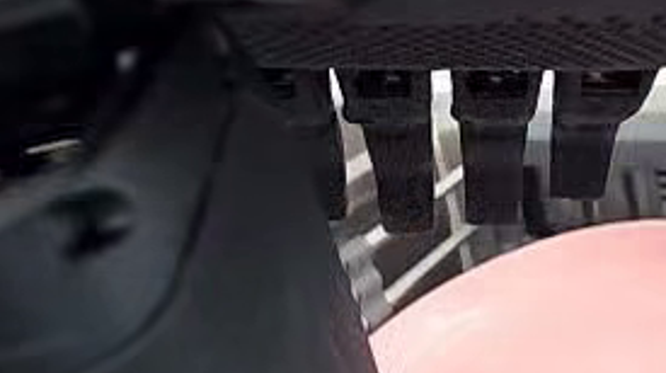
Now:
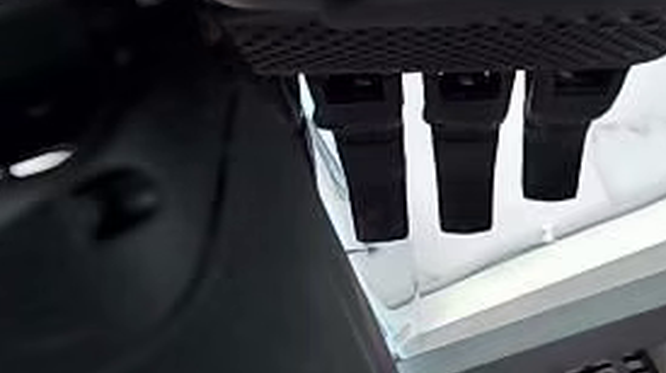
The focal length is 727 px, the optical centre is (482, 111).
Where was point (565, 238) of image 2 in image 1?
out of view
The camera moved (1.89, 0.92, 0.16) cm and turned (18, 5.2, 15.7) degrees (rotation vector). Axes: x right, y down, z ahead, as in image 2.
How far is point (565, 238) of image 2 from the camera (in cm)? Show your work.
Same point in image 1: out of view, so can't triangulate
Estimated depth ≈ 51.7 cm
